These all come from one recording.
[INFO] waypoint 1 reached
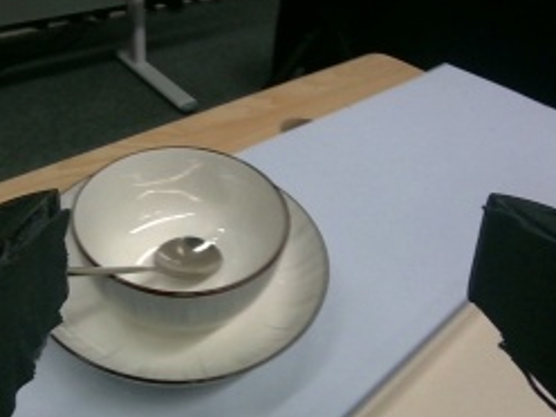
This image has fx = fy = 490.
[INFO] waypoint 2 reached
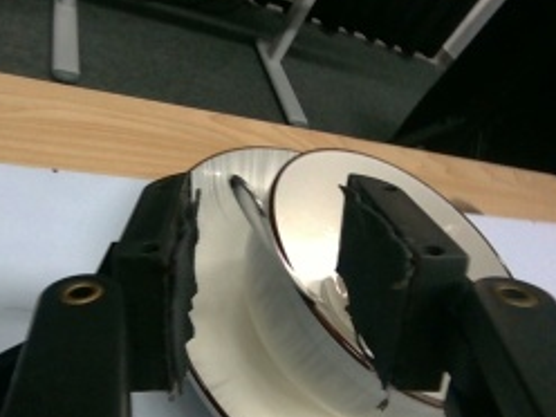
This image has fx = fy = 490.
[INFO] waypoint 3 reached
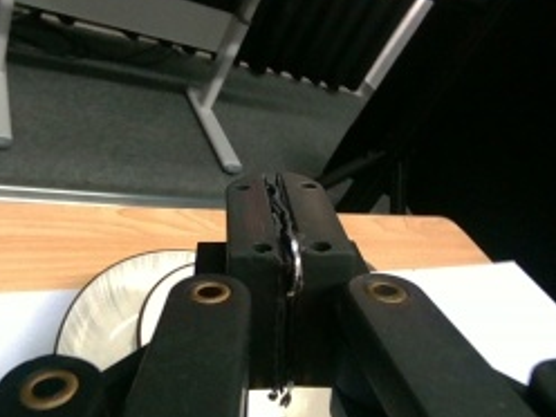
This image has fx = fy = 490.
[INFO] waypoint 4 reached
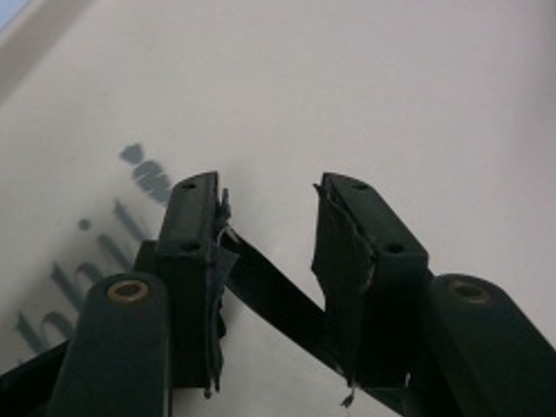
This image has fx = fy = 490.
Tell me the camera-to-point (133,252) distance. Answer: 11.9cm.
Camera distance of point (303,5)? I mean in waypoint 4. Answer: 16.9cm.
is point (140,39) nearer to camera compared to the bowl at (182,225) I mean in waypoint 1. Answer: No.
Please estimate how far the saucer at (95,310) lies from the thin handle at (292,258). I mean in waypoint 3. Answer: 21.1cm.
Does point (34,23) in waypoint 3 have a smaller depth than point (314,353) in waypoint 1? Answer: No.
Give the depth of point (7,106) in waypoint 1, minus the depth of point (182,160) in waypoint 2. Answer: 119.7cm.
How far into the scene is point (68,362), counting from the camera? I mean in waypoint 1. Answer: 25.4cm.
